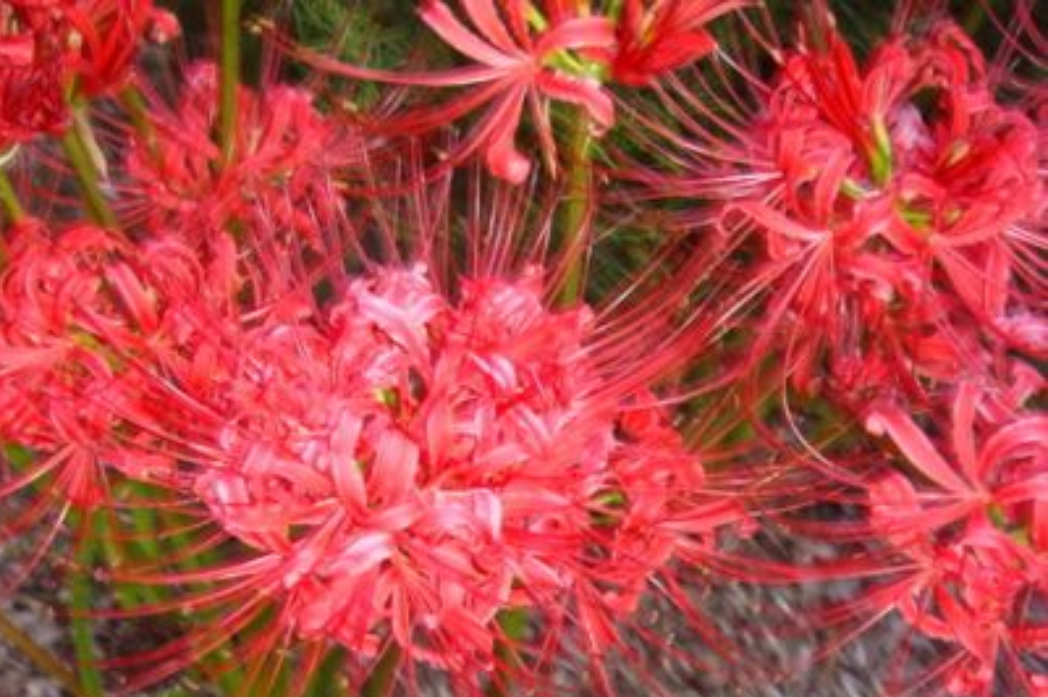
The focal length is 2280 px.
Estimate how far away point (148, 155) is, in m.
0.768
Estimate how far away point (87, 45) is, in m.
0.712
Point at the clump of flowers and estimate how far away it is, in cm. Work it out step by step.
Pixel: (438, 486)
Edge pixels: (197, 459), (737, 517)
Size in pixels = sqrt((737 - 197)**2 + (517 - 459)**2) = 543 px
Physical size ~ 15.8 cm
Depth = focal length * physical size / size in pixels = 2280 * 15.8 / 543 = 66.3 cm
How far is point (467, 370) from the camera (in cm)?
65.4
